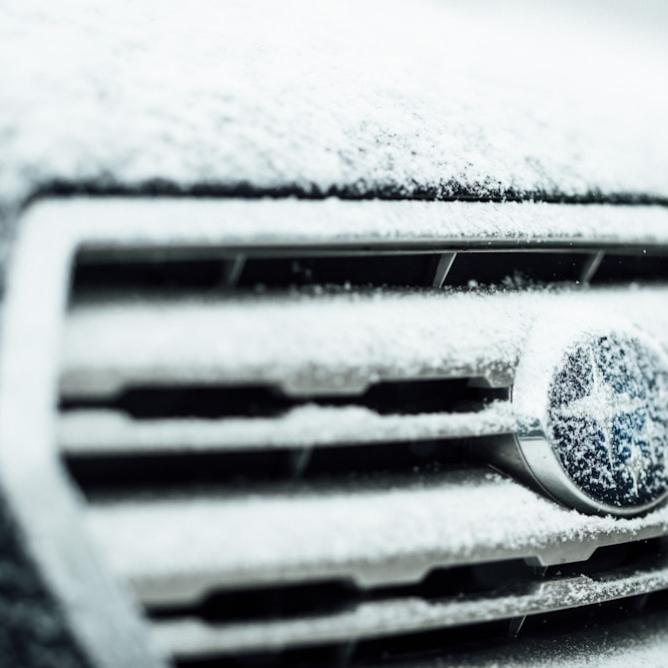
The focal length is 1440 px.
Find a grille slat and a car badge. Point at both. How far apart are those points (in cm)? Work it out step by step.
Grille slat: at (430, 521), depth ≈ 120.4 cm
Car badge: at (598, 421), depth ≈ 126.9 cm
Gap across the image ≈ 17.1 cm
Depth gap = 126.9 - 120.4 = 6.5 cm
Straight-line distance = sqrt(gap across the image^2 + depth gap^2) = sqrt(17.1^2 + 6.5^2) = 18.3 cm
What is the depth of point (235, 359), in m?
1.13
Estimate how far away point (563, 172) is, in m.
1.39
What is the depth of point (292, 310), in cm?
117.8
